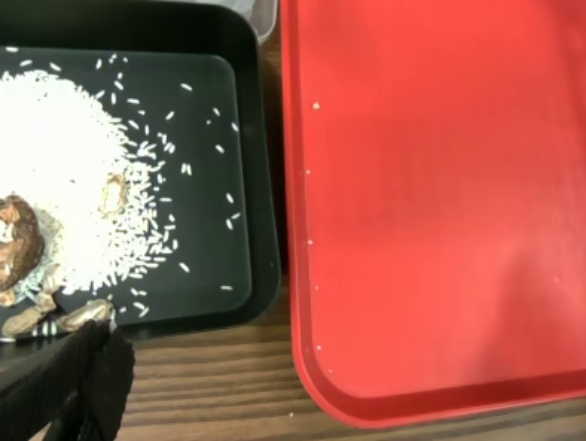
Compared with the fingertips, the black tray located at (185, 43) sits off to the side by 11 cm left.
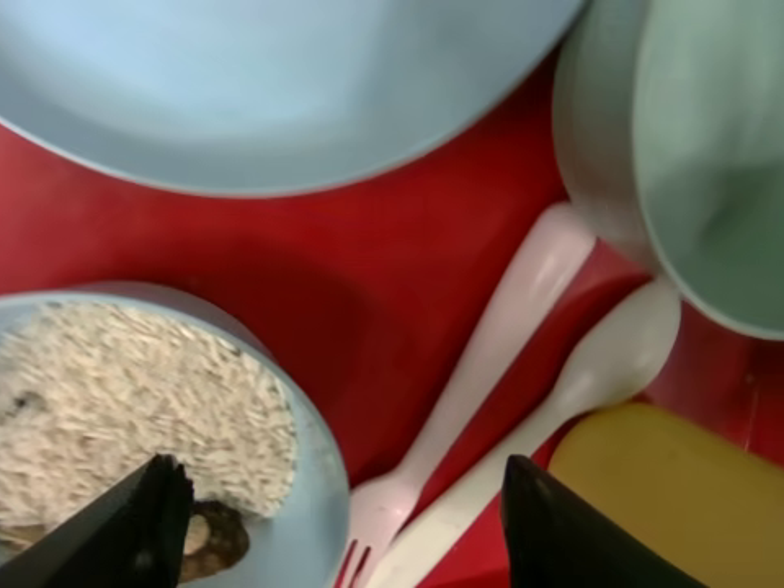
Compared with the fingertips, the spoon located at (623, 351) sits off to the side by 10 cm right.
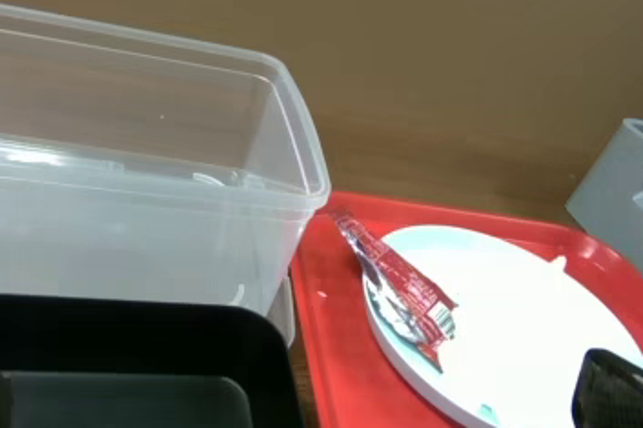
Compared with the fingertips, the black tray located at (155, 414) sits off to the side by 6 cm left.
